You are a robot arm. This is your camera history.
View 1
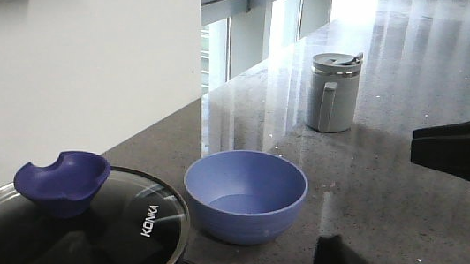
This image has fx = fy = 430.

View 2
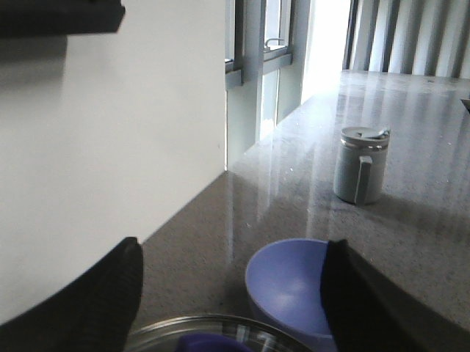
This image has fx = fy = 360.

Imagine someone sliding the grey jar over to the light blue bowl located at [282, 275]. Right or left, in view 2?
left
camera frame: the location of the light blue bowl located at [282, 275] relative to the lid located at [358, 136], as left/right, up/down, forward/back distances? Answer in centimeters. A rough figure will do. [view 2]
left 16 cm, then down 18 cm, then back 22 cm
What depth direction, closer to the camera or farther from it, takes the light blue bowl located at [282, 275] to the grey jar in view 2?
farther
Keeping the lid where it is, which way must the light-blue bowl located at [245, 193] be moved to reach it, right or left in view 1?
left
